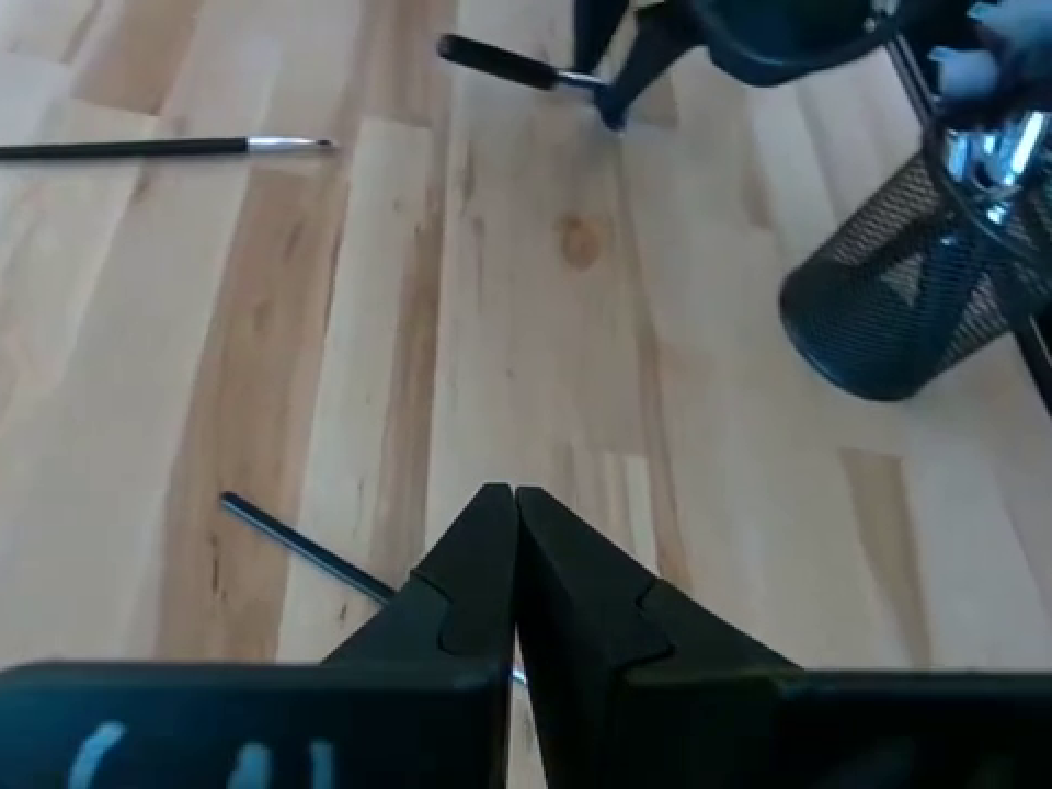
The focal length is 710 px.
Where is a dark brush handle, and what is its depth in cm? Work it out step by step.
Position in the image: (470, 53)
Endpoints: (439, 43), (558, 81)
Apparent size = √((558 − 439)² + (81 − 43)²) = 125 px
True size ≈ 6.7 cm
Depth = focal length × true size ÷ apparent size = 710 × 6.7 ÷ 125 = 38.1 cm
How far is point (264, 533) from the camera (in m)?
0.235
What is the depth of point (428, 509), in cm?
25.3
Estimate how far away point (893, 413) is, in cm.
32.9
